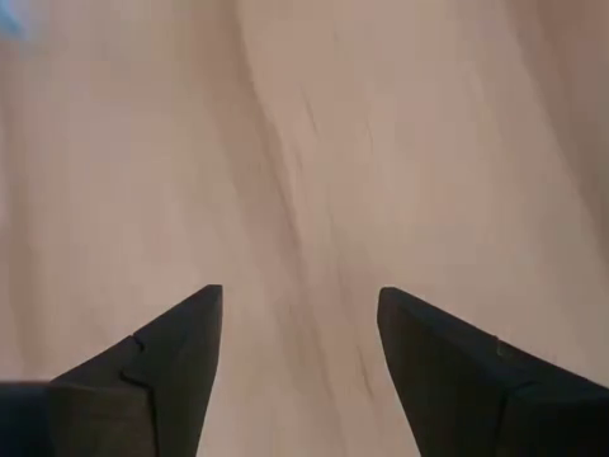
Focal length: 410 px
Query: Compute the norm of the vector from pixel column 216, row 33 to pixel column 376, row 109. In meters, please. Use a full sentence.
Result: As the crow flies, pixel column 216, row 33 to pixel column 376, row 109 is 0.090 m.
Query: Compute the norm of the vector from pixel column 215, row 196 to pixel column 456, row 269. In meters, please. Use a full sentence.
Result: As the crow flies, pixel column 215, row 196 to pixel column 456, row 269 is 0.108 m.
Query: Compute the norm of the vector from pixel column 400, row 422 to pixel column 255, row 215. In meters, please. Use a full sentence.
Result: As the crow flies, pixel column 400, row 422 to pixel column 255, row 215 is 0.103 m.
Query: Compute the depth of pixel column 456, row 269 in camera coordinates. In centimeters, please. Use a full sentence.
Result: From where the picture was taken, pixel column 456, row 269 is about 17.2 cm away.
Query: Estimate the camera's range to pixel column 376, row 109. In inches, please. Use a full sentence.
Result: In camera coordinates, pixel column 376, row 109 has a depth of 7.4 in.
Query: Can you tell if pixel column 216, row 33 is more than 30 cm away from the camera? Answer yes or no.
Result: no
